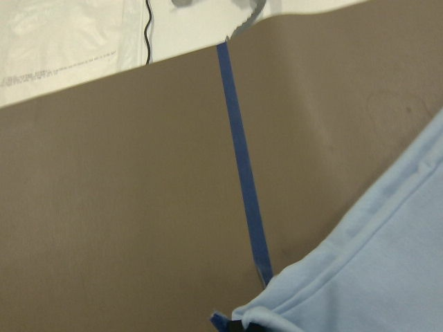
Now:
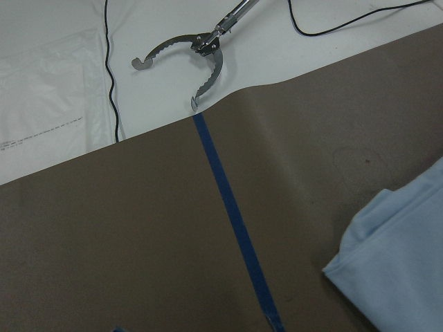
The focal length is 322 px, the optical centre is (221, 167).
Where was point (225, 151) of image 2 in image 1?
[245, 85]
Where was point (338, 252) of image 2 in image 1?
[351, 207]
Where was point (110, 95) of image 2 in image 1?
[145, 31]
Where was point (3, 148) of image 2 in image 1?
[39, 77]
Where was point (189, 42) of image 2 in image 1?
out of view
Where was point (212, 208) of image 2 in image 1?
[219, 144]
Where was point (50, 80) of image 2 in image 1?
[91, 13]
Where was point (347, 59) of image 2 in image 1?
out of view
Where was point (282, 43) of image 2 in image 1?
out of view
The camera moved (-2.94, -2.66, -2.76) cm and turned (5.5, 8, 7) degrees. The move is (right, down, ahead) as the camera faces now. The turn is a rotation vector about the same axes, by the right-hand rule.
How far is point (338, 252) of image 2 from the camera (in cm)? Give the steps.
Match in image 1: (351, 207)
Lens distortion: small
Corrected for the turn = (351, 207) rotated by (-5.5, -8, -7) degrees = (308, 223)
Shift in x = 308 − 338 = -30 px
Pixels from centre = 308 − 221 = 87 px
Depth = (focal length × move right − pixels from centre × move ahead) / shift = (322 × (-2.94) − 87 × (-2.76)) / (-30) = (-946.68 − (-240.12)) / (-30) = -706.56 / (-30) = 23.6 cm
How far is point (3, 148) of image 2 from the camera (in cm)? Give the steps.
Match in image 1: (39, 77)
Lens distortion: small
Corrected for the turn = (39, 77) rotated by (-5.5, -8, -7) degrees = (-30, 130)
Shift in x = -30 − 3 = -33 px
Pixels from centre = -30 − 221 = -251 px
Depth = (focal length × move right − pixels from centre × move ahead) / shift = (322 × (-2.94) − (-251) × (-2.76)) / (-33) = (-946.68 − 692.76) / (-33) = -1639.44 / (-33) = 49.7 cm
